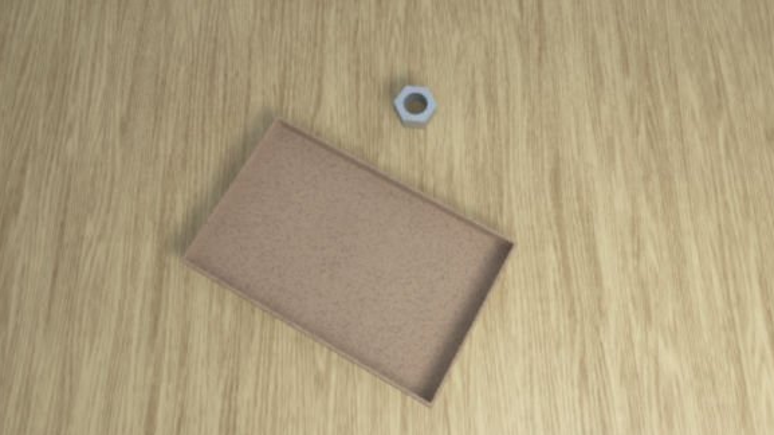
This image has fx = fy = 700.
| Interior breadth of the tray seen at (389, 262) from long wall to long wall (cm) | 13.9 |
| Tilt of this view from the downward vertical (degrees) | 17 |
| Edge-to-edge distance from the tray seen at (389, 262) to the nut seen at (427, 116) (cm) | 4.8 |
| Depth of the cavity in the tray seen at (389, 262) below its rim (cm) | 1.5 |
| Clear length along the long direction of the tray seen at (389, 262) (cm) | 22.1 |
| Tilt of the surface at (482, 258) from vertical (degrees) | 90 |
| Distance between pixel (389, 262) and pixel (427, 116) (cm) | 12.8 |
